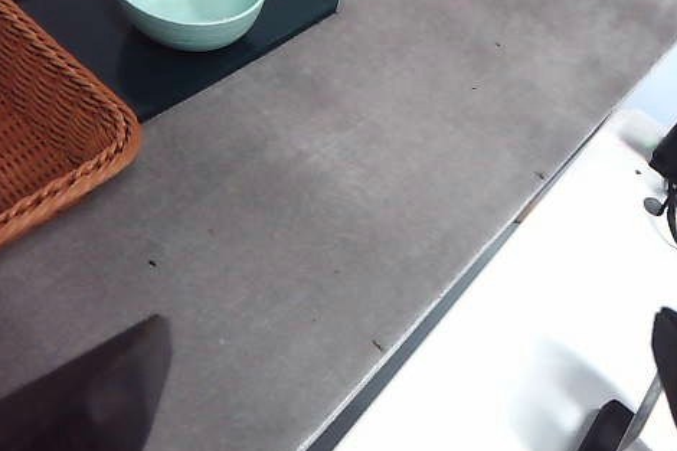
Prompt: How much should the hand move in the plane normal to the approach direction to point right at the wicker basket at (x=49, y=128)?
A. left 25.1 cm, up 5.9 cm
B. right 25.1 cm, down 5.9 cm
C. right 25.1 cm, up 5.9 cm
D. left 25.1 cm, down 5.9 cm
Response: D

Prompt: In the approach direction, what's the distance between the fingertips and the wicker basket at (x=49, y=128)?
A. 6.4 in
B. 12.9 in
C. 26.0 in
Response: B

